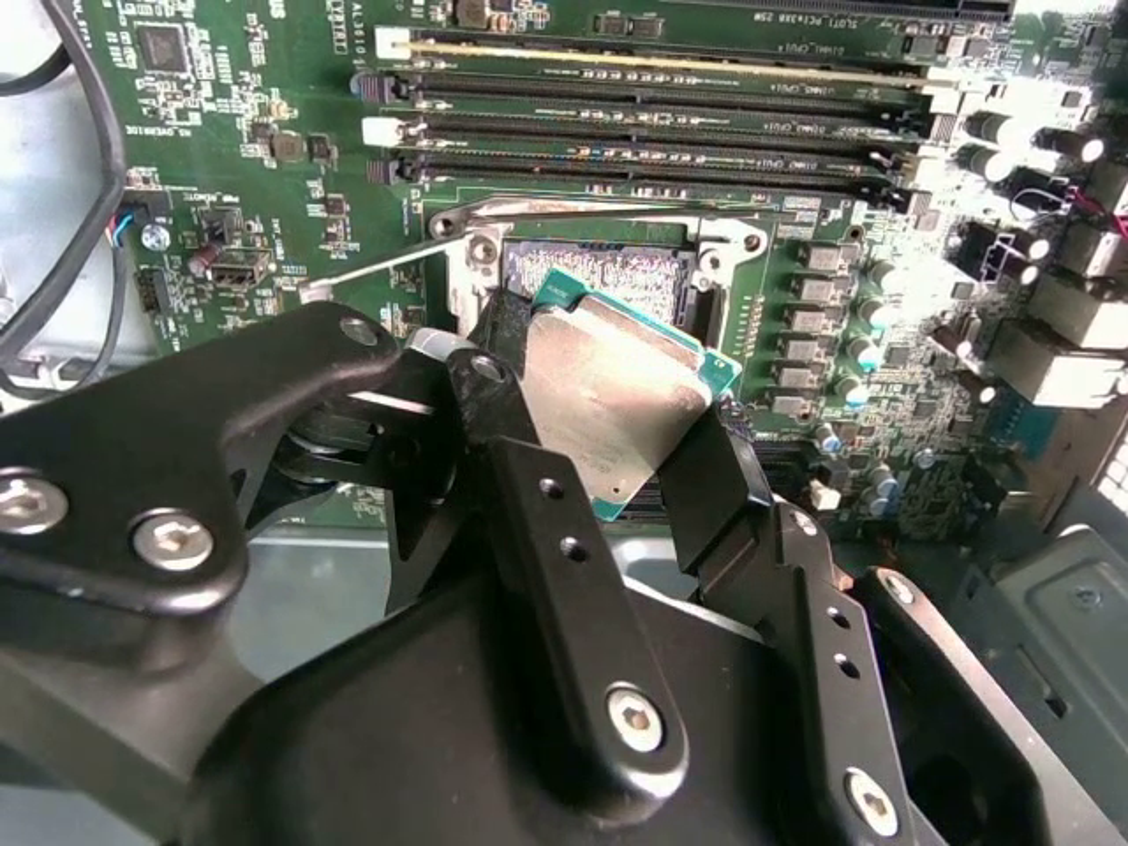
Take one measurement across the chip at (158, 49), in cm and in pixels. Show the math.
True span ≈ 1.2 cm
Edges: (140, 49), (185, 49)
Apparent span = 185 − 140 = 45 px
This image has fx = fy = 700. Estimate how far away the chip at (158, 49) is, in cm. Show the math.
Distance from the camera = focal length × true span ÷ apparent span = 700 × 1.2 ÷ 45 = 18.7 cm
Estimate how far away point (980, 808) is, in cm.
8.6
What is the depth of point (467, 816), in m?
0.06
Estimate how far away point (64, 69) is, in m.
0.19
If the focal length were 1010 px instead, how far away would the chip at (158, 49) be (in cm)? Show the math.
Distance from the camera = focal length × true span ÷ apparent span = 1010 × 1.2 ÷ 45 = 26.9 cm
